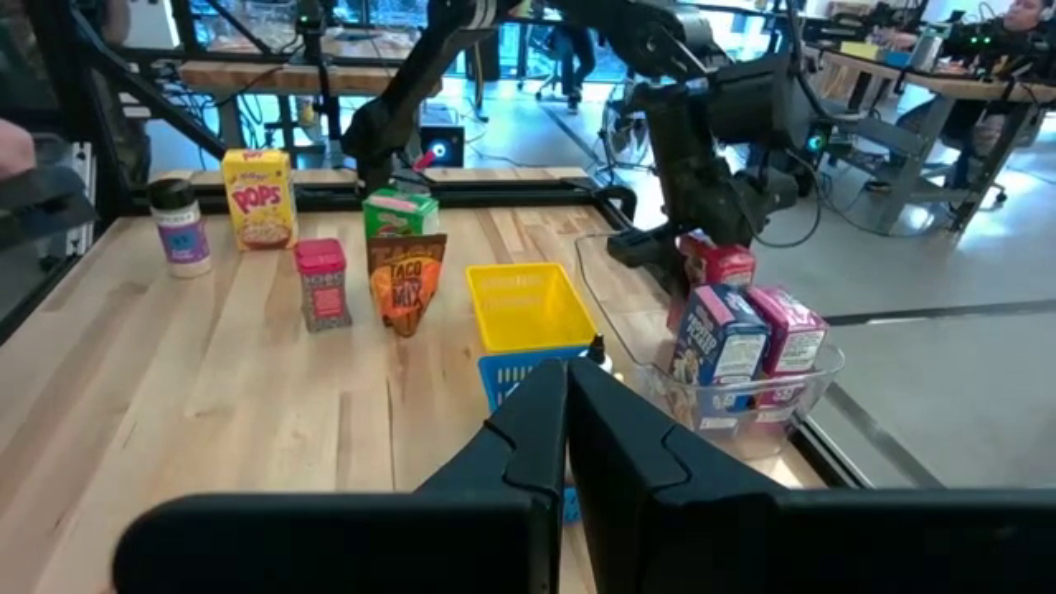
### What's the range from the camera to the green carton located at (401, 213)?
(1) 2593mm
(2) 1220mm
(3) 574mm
(3) 574mm

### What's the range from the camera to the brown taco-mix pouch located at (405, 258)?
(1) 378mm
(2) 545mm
(2) 545mm

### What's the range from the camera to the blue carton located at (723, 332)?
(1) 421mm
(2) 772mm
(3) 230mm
(1) 421mm

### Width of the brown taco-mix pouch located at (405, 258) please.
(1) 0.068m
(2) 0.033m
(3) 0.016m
(1) 0.068m

